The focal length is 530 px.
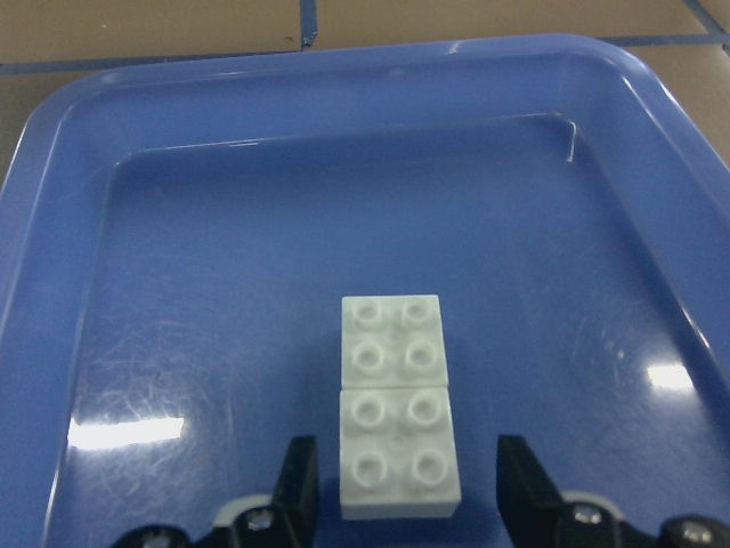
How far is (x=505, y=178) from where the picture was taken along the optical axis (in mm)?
235

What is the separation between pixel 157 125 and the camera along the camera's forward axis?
0.24m

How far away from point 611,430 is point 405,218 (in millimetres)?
109

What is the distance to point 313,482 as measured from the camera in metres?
0.14

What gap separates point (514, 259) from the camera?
20.8 centimetres

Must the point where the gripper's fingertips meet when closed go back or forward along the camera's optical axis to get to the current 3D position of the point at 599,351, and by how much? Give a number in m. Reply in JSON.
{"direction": "forward", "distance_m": 0.025}

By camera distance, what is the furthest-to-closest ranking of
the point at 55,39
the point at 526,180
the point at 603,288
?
the point at 55,39, the point at 526,180, the point at 603,288

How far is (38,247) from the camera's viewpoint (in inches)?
7.30

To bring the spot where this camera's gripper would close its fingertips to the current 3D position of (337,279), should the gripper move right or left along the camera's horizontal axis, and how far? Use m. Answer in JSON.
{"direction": "left", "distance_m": 0.023}

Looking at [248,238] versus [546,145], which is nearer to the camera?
[248,238]

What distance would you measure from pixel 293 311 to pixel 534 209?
11.0cm

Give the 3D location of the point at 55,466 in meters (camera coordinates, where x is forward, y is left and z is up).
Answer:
(0.161, 0.095, -0.059)

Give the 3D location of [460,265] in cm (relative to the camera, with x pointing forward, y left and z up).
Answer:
(20.7, -3.6, 0.3)

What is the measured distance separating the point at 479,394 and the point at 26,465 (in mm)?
140

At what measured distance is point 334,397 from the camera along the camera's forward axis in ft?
0.57

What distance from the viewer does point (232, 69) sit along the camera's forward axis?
23.2 centimetres

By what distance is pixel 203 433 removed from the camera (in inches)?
6.61

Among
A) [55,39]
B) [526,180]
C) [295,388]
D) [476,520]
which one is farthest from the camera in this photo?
[55,39]

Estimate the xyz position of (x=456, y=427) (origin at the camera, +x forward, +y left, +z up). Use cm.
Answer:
(16.9, -2.8, -4.9)

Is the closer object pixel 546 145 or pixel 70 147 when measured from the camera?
pixel 70 147

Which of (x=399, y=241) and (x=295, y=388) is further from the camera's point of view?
(x=399, y=241)

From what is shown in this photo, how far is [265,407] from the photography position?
0.17 metres

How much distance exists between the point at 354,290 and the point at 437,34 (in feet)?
0.61

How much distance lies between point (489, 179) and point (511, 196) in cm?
1.3

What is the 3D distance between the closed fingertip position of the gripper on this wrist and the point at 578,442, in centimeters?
5.5

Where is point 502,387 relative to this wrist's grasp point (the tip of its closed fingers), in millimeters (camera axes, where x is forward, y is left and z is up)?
(17, -33, 20)

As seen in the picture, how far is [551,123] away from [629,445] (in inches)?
6.14
